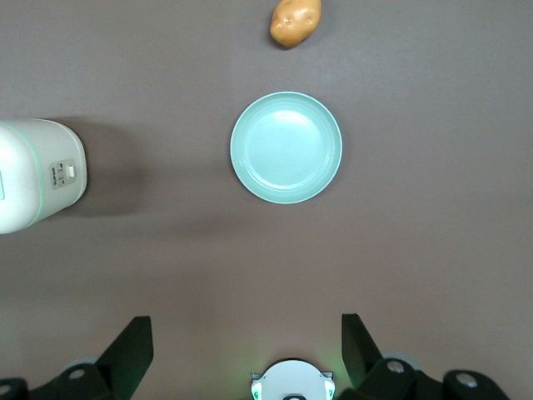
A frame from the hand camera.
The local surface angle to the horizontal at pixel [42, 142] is 85 degrees.
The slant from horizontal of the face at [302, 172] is 1 degree.
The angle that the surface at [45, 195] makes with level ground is 87 degrees.
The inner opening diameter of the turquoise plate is 19 centimeters.
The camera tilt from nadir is 15 degrees.
